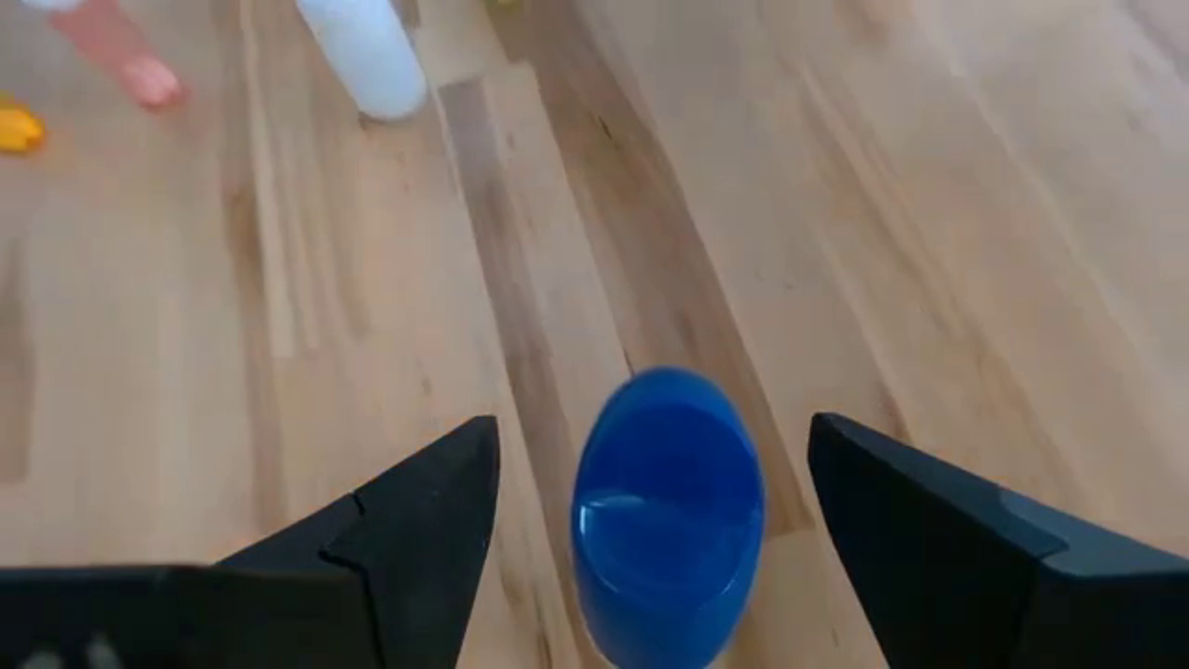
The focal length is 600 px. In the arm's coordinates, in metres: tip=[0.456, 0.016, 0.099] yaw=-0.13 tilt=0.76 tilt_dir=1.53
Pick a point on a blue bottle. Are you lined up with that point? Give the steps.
Blue bottle: pixel (666, 511)
Going straight down, the gripper lands at: (664, 454)
Error right in the image ≈ -0.001 m
Error up in the image ≈ -0.011 m
Image right, in the arm's axes = (cos(yaw), sin(yaw)) = (cos(-0.13), sin(-0.13)) = (0.992, -0.130)
Image up, in the arm's axes = (-sin(yaw), cos(yaw)) = (0.130, 0.992)
Move = error right × image right + error up × image up = -0.001 × (0.992, -0.130) + (-0.011) × (0.130, 0.992) = (-0.002, -0.011) m
Goal = tip + move = (0.456, 0.016) + (-0.002, -0.011) = (0.454, 0.005) m
Length of the move = √((-0.002)² + (-0.011)²) = 0.011 m
Lined up (within 0.02 m)? 0.011 < 0.02, so yes
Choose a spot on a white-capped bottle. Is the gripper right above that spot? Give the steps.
White-capped bottle: pixel (361, 36)
Going straight down, the gripper lands at: (664, 454)
Error right in the image ≈ -0.112 m
Error up in the image ≈ 0.174 m
Image right, in the arm's axes = (cos(yaw), sin(yaw)) = (cos(-0.13), sin(-0.13)) = (0.992, -0.130)
Image up, in the arm's axes = (-sin(yaw), cos(yaw)) = (0.130, 0.992)
Move = error right × image right + error up × image up = -0.112 × (0.992, -0.130) + 0.174 × (0.130, 0.992) = (-0.088, 0.187) m
Goal = tip + move = (0.456, 0.016) + (-0.088, 0.187) = (0.368, 0.203) m
Length of the move = √((-0.088)² + 0.187²) = 0.207 m
Lined up (within 0.02 m)? 0.207 ≥ 0.02, so no
